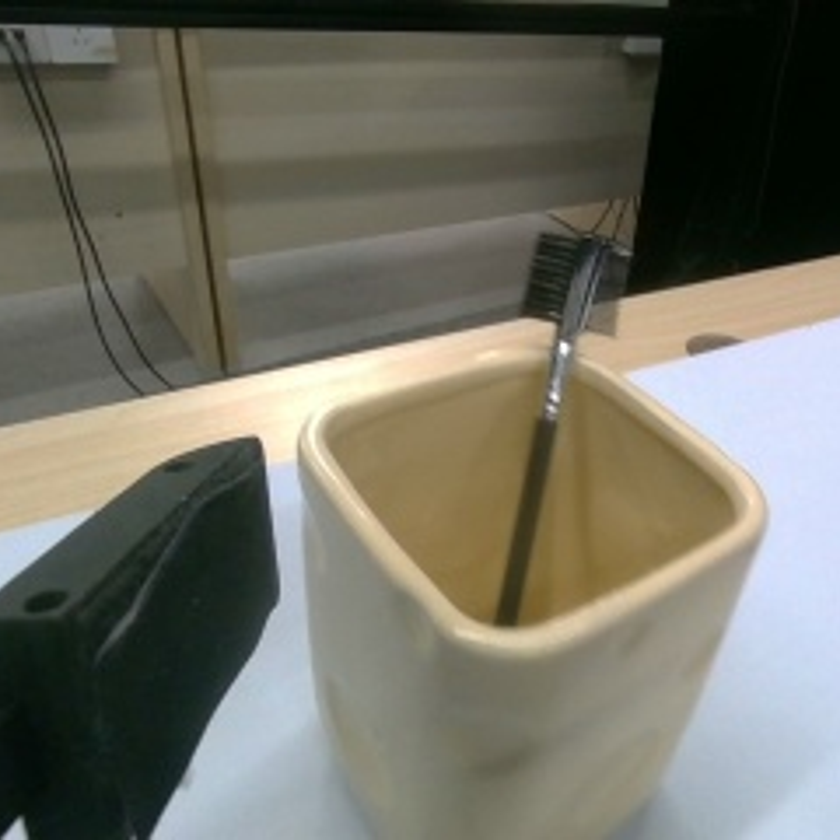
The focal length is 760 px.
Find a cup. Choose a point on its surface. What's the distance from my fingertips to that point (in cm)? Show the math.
Where the fingertips would meet: pixel (598, 470), depth ≈ 11.4 cm
Cup: pixel (502, 726), depth ≈ 13.4 cm
Ahead = object depth - fingertip depth = 13.4 - 11.4 = 2.0 cm
Right of the fingertips ≈ -1.5 cm
Down from the fingertips ≈ 4.7 cm
Straight-line distance = √(ahead² + right² + down²) = √(2.0² + (-1.5)² + 4.7²) = 5.3 cm
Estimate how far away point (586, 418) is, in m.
0.201
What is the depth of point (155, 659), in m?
0.069
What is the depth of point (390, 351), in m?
0.435
